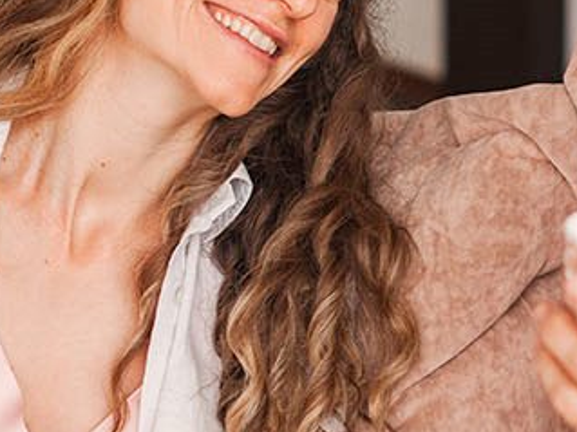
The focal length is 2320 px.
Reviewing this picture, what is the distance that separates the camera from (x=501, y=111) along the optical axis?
1667mm

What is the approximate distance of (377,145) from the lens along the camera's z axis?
1.75m

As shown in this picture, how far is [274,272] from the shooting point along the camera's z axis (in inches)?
64.6

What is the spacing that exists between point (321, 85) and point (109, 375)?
276 mm

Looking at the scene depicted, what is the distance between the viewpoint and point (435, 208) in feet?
5.39

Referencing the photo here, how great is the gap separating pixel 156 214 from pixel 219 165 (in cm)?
6

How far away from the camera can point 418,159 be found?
1709 millimetres

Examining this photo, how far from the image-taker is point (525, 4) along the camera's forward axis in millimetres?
5566

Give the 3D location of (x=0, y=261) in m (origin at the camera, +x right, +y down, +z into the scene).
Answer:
(-0.20, 0.03, 1.69)

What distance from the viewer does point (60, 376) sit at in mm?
1659

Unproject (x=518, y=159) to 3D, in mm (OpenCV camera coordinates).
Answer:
(161, -40, 1631)

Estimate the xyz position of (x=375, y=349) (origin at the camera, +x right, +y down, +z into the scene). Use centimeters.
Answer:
(6, 9, 161)

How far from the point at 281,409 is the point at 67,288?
19 centimetres

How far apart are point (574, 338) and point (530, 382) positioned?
2.01 feet

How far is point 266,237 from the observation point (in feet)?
5.51

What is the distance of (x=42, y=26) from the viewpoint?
1.67 metres

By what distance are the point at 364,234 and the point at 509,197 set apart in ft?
0.35
